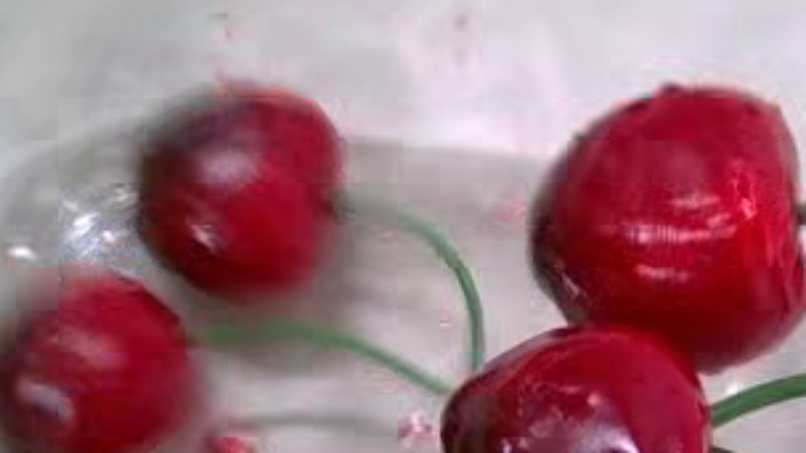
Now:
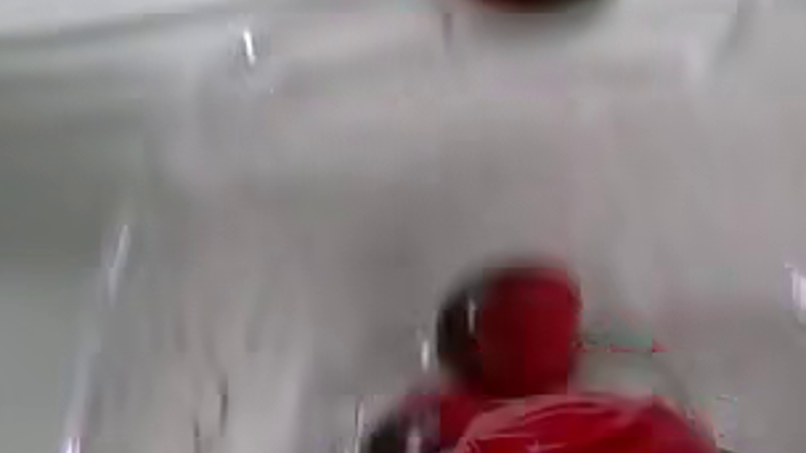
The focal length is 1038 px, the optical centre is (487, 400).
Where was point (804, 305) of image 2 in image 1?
hidden
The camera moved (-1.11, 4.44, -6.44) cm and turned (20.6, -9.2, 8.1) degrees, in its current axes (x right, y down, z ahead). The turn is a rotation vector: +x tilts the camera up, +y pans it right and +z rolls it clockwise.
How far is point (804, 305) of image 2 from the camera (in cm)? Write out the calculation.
Match in image 1: hidden, so can't triangulate
Estimated depth ≈ 23.6 cm
